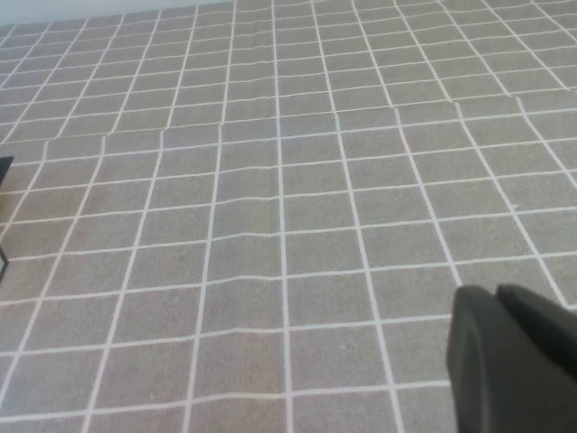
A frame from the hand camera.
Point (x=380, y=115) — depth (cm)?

45.9

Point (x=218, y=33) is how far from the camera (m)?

0.639

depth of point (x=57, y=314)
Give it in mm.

311

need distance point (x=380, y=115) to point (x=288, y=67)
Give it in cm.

13.7

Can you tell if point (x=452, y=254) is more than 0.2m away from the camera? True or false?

True.

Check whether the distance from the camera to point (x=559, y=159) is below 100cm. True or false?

True.

